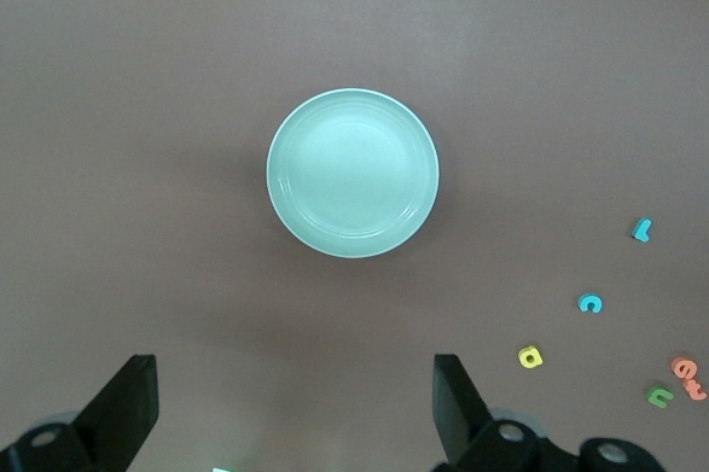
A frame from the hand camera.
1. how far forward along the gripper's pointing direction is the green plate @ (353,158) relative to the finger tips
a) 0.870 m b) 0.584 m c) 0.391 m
c) 0.391 m
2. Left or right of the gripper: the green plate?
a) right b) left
a) right
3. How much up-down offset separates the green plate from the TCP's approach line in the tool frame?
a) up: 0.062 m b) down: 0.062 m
a) up: 0.062 m
